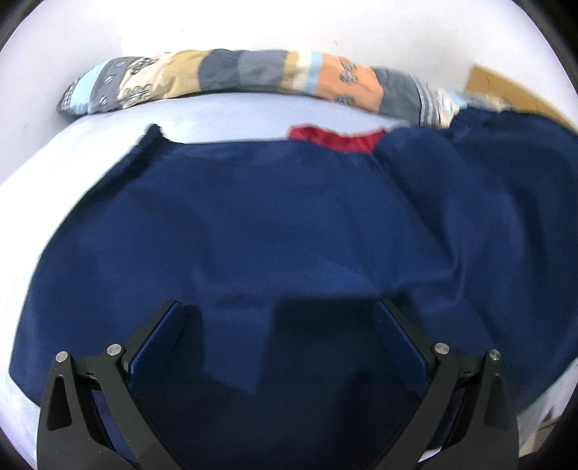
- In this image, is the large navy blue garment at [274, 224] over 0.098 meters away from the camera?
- Yes.
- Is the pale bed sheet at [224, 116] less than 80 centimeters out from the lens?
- Yes.
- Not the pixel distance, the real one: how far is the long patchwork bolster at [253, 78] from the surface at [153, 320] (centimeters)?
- Approx. 56.0 centimeters.
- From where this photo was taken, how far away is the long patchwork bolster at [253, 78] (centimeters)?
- Approx. 44.6 centimeters.
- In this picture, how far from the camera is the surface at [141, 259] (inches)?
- Approx. 5.3 inches.
